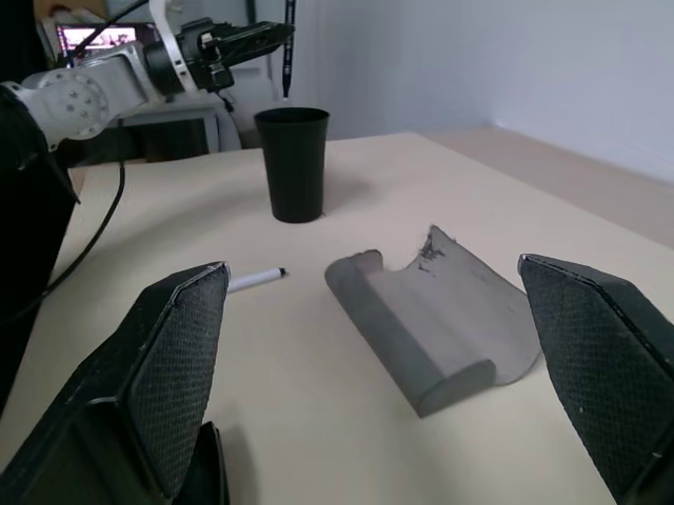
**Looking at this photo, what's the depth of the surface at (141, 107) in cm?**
37.9

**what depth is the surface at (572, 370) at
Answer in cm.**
7.9

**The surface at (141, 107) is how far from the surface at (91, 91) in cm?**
4.8

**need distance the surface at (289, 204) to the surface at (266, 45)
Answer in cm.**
15.0

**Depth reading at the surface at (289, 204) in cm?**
42.9

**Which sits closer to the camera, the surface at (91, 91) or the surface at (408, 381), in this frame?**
surface at (408, 381)

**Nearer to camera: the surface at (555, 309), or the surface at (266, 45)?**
surface at (555, 309)

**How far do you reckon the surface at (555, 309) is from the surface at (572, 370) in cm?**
1.3

